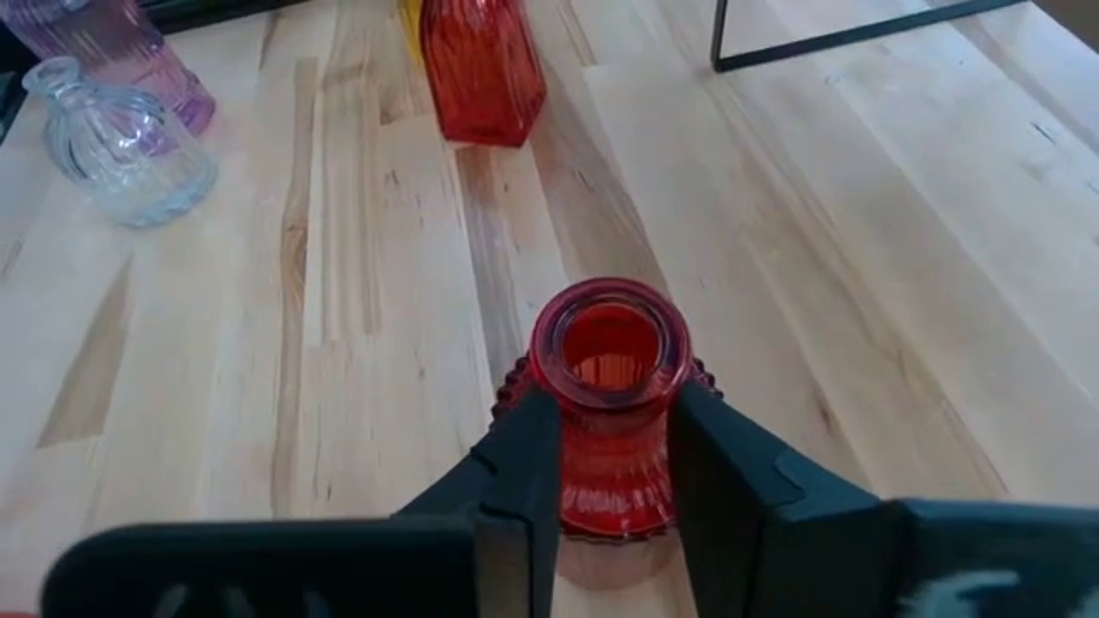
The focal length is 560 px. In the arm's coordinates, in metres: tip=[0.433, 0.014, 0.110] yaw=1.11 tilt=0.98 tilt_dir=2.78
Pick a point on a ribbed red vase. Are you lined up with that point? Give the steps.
Ribbed red vase: at (605, 412)
Spot straight below the gripper: (614, 403)
Gap right in the picture ~ -0.002 m
Gap up in the picture ~ -0.005 m
Picture right, in the arm's axes = (cos(yaw), sin(yaw)) = (cos(1.11), sin(1.11)) = (0.445, 0.896)
Picture up, in the arm's axes = (-sin(yaw), cos(yaw)) = (-0.896, 0.445)
Move = gap right * picture right + gap up * picture up = -0.002 * (0.445, 0.896) + (-0.005) * (-0.896, 0.445) = (0.004, -0.004) m
Goal = tip + move = (0.433, 0.014) + (0.004, -0.004) = (0.437, 0.010) m
Distance to move = sqrt(0.004**2 + (-0.004)**2) = 0.006 m
Lined up (within 0.02 m)? 0.006 < 0.02, so yes
